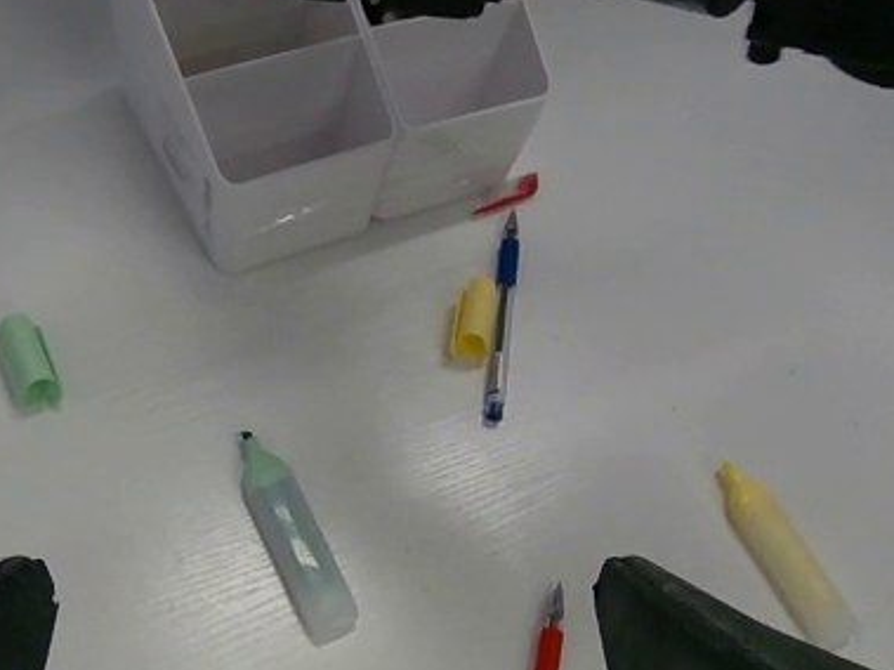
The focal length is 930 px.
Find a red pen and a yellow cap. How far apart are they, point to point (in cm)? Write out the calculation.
Red pen: pixel (553, 638), depth ≈ 42.0 cm
Yellow cap: pixel (475, 324), depth ≈ 47.1 cm
Gap in the image plane ≈ 15.4 cm
Depth gap = 47.1 - 42.0 = 5.1 cm
Straight-line distance = √(gap in the image plane² + depth gap²) = √(15.4² + 5.1²) = 16.2 cm
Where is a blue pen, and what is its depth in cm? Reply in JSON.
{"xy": [496, 399], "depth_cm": 47.0}
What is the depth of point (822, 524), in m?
0.479
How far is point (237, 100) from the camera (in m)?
0.434
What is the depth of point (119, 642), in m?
0.394
